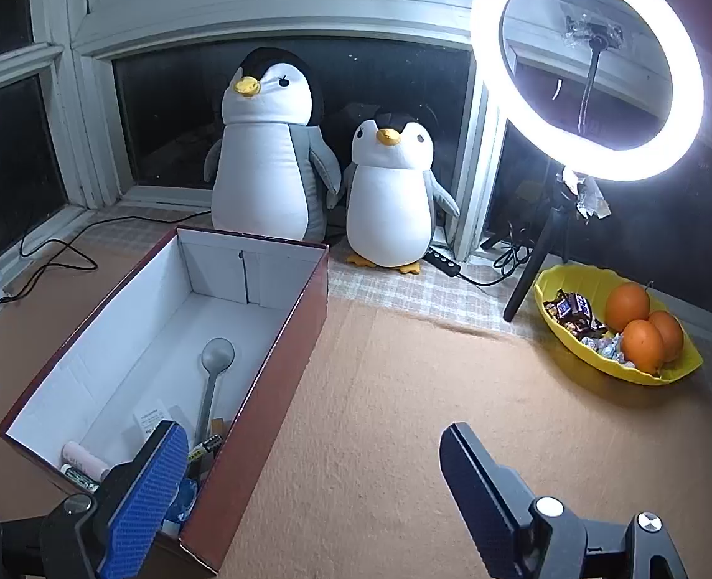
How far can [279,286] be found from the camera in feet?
1.440

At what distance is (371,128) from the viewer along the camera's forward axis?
18.00 inches

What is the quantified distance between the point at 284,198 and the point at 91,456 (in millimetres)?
386

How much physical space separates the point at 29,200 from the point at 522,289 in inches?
34.19

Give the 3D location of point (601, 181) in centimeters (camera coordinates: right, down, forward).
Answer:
(38.5, -17.4, 49.4)

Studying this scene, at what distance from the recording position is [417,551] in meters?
0.253

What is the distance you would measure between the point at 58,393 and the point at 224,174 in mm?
363

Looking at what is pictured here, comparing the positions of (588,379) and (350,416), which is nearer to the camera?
(350,416)

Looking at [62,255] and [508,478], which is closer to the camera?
[508,478]

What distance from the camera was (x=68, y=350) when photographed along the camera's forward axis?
26.5cm

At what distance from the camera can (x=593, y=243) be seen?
559mm

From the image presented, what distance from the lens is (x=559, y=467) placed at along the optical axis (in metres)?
0.317

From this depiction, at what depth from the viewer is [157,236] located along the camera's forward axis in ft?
1.932

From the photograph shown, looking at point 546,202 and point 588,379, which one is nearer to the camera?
point 588,379

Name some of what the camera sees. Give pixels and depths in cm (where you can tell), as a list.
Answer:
- black tripod (550, 239): 44.5 cm
- yellow boat-shaped bowl (684, 368)

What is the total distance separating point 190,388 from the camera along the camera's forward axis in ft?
1.174

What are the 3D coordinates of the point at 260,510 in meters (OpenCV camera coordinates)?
(-0.075, 0.180, 0.270)

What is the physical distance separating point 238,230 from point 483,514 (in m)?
0.500
